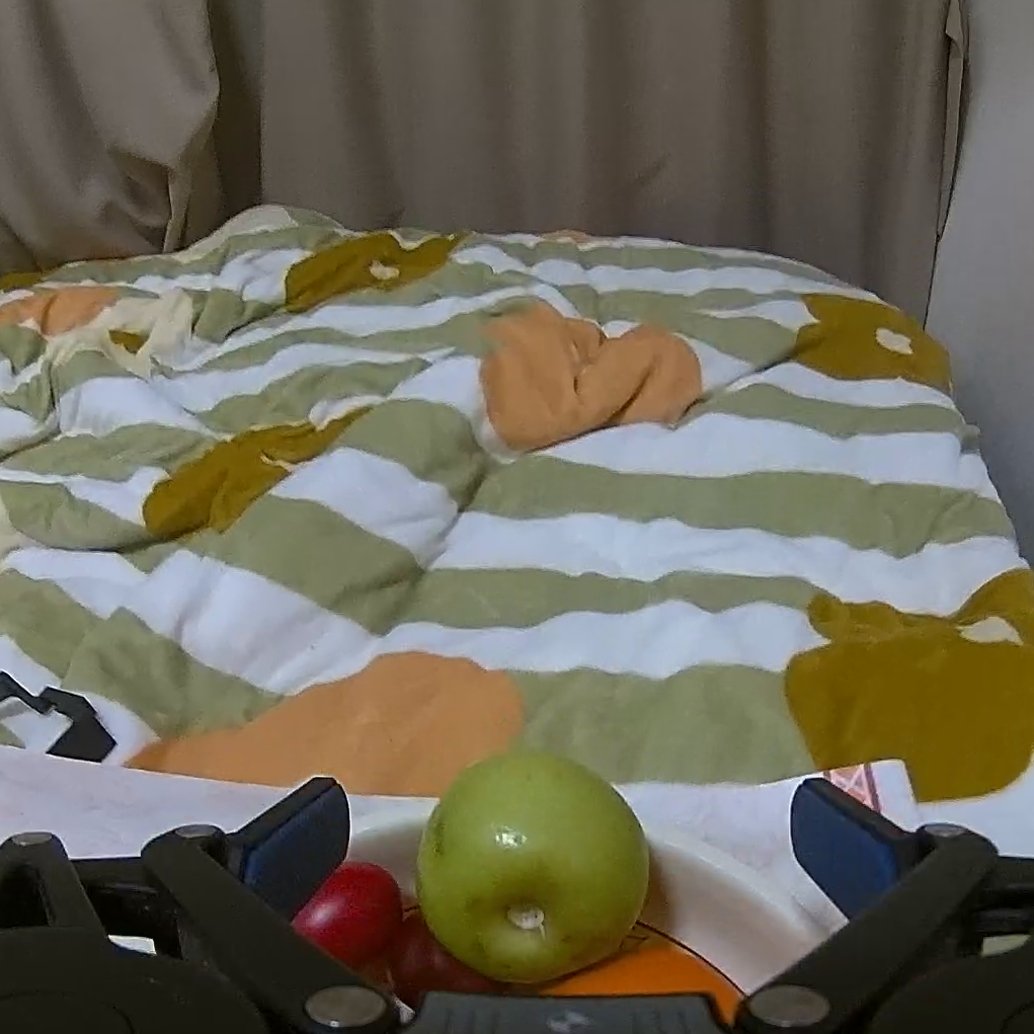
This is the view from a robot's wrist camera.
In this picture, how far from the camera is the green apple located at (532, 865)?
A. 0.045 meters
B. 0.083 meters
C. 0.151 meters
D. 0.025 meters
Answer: C
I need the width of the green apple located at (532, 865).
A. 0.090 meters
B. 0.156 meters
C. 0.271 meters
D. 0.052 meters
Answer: D
